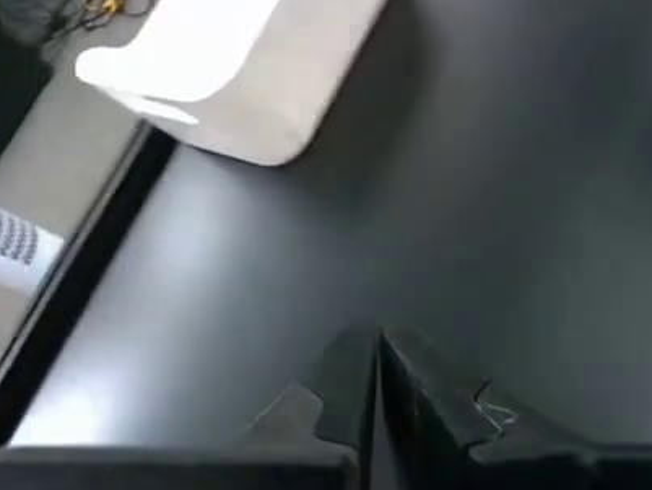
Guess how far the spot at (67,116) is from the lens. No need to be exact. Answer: about 2.2 meters
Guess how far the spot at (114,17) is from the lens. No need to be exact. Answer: about 2.3 meters
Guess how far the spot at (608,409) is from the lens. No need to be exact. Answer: about 0.2 meters
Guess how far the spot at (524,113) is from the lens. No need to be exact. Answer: about 0.3 meters
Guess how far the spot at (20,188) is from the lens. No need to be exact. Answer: about 2.1 meters
